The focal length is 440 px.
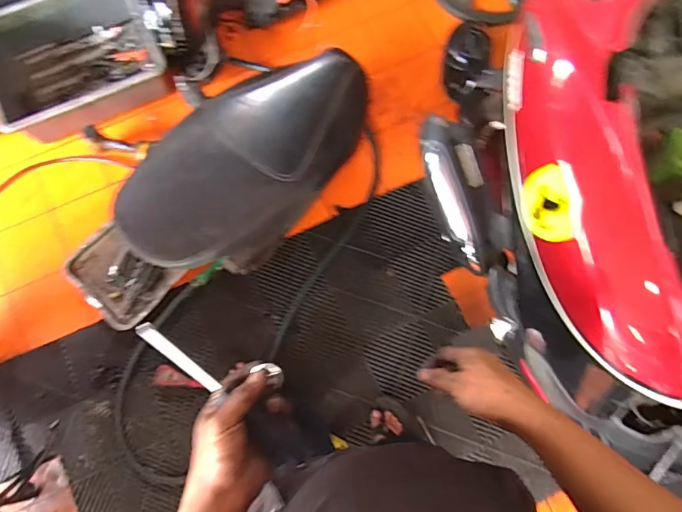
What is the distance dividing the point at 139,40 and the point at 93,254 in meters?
0.813

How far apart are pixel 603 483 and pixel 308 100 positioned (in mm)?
992

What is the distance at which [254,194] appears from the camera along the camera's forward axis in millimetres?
1035

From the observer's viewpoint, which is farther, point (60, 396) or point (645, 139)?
point (645, 139)

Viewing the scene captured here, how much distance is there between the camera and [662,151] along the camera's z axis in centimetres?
141.2

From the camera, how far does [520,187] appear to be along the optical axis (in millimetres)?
801

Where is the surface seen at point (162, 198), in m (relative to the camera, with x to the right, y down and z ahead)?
(-0.394, -0.127, 0.944)

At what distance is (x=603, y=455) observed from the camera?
394mm

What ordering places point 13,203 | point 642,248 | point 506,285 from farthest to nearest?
point 13,203, point 506,285, point 642,248

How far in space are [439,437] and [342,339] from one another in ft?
1.286

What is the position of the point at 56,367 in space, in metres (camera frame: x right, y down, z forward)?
(-0.863, 0.337, 1.275)

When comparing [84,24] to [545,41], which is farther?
[84,24]

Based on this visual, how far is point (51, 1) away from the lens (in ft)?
4.601

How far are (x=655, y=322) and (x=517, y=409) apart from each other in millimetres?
382

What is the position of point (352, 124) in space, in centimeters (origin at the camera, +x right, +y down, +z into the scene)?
(2.9, -35.0, 117.2)

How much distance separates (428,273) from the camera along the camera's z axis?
138.2 cm

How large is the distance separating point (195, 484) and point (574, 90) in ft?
2.431

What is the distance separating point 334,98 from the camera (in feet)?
3.743

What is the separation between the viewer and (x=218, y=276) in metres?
1.287

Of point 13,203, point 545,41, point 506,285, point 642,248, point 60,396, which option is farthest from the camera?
point 13,203

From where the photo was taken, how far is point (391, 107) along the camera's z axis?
1495 millimetres

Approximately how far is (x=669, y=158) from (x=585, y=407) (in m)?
0.914

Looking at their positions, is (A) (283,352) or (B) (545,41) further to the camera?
(A) (283,352)
